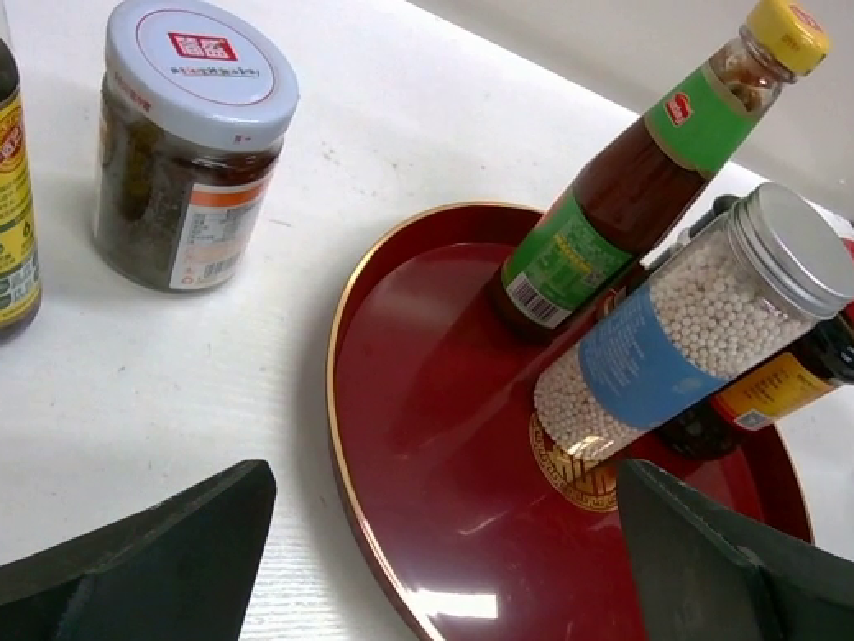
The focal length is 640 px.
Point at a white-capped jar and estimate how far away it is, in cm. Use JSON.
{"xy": [199, 89], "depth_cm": 20.4}
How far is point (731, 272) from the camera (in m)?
0.24
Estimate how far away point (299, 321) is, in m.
0.30
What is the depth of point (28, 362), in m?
0.23
